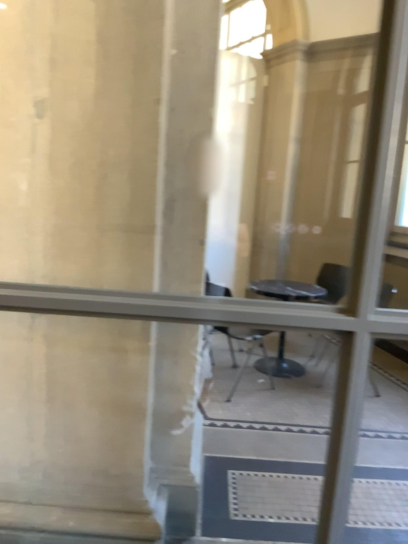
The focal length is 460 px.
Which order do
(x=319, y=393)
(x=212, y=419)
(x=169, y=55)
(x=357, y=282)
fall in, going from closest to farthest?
(x=357, y=282) → (x=169, y=55) → (x=212, y=419) → (x=319, y=393)

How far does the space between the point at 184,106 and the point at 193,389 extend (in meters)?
1.14

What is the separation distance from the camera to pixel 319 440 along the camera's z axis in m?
2.85

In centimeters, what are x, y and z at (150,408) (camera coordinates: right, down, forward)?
(-23, 58, 196)

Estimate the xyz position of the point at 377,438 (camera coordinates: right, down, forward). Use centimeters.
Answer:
(109, 105, 291)

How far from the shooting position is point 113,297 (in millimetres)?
1292

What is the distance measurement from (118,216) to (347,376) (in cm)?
94

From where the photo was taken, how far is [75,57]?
61.7 inches

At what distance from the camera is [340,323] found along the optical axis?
127cm

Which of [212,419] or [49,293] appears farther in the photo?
[212,419]

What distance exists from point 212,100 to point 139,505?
160cm

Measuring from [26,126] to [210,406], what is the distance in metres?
2.24

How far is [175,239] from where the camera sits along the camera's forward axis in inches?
73.7

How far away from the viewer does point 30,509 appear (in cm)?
182

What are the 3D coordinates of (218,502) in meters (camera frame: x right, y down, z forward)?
(0.07, 1.12, 2.23)

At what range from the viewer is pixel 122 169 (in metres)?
1.64

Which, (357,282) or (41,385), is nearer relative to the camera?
(357,282)

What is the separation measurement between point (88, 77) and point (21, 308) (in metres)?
0.83

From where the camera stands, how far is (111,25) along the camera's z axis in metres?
1.55

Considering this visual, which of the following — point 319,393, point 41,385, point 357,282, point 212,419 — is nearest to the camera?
point 357,282

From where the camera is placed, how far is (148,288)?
5.59ft

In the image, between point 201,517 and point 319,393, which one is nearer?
point 201,517

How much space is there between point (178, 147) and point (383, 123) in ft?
2.76
